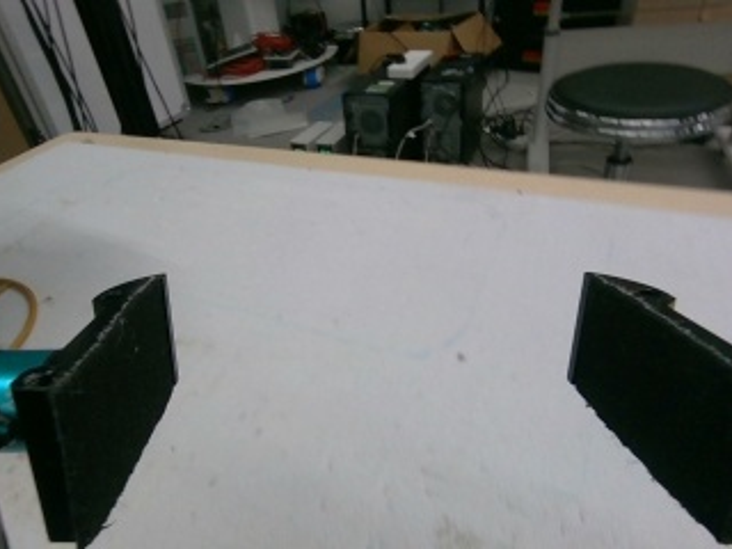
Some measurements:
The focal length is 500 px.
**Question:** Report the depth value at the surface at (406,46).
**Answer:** 2.44 metres

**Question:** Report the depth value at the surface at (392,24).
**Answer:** 2.71 metres

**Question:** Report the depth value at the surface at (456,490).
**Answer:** 0.22 metres

